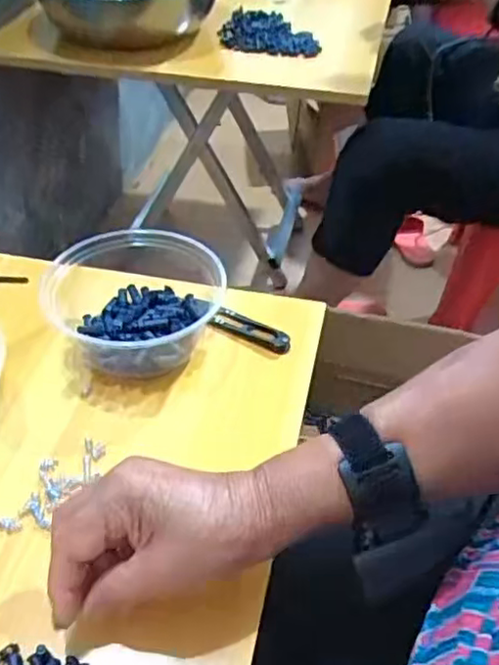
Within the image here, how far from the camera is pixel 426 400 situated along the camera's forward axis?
0.345 metres

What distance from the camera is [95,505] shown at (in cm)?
32.1

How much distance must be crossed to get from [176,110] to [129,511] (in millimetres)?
995

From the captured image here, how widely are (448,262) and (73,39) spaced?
88.2 cm

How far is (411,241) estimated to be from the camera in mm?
1477

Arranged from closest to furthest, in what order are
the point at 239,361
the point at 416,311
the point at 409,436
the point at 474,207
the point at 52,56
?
the point at 409,436, the point at 239,361, the point at 52,56, the point at 474,207, the point at 416,311

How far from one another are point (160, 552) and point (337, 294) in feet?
2.556

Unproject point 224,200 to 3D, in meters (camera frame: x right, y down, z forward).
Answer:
(-0.049, -0.256, 1.286)

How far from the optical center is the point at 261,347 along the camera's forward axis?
51.7cm

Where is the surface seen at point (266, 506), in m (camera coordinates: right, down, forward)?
(0.009, 0.089, 0.326)

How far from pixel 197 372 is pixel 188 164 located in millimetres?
818

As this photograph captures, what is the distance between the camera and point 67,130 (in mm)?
1444

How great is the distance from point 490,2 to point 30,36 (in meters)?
0.658

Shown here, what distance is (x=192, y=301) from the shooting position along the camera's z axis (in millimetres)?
515

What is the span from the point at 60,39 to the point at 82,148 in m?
0.547

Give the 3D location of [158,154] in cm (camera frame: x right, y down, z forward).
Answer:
(-22.8, -44.6, 165.4)

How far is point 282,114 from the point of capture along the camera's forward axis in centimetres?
170.1

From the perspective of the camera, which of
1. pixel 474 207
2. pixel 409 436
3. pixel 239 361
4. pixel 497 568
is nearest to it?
pixel 497 568

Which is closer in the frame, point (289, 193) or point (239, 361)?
point (239, 361)

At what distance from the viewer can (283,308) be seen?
54.7 cm

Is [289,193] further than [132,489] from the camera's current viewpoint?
Yes

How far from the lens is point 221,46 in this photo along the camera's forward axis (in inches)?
38.43

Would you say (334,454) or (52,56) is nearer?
(334,454)
